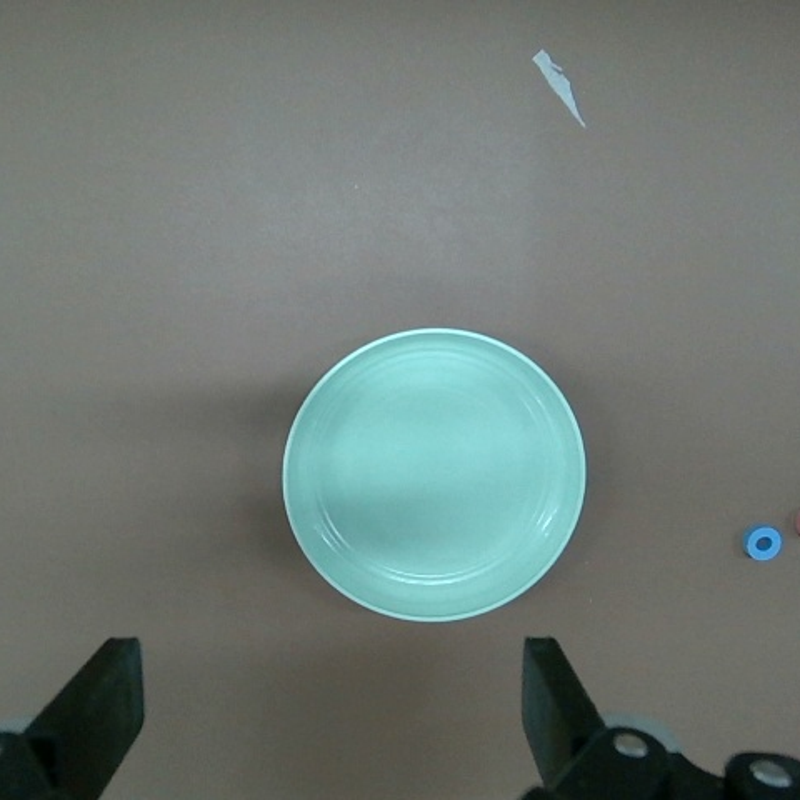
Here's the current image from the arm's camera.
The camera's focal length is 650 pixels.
1. Judging by the camera view, is the white paper scrap farther away than 0.3 metres from the gripper's fingertips, straight-line?
Yes
2. Should the gripper translate right or left in the image frame to increase separation from the green plate at (434,454)?
Left
3. Moving the green plate at (434,454) toward the white paper scrap: up or down, as seen in the picture?
Up
